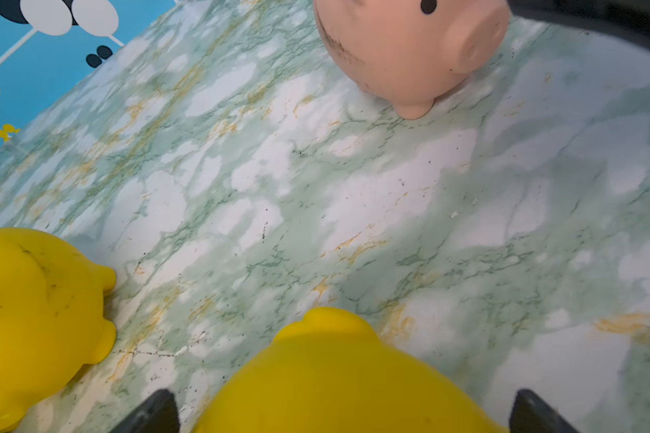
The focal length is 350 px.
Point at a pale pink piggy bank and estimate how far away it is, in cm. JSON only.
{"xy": [411, 12], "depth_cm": 16.1}
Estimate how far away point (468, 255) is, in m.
0.174
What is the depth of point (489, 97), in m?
0.206
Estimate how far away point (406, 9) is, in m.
0.161
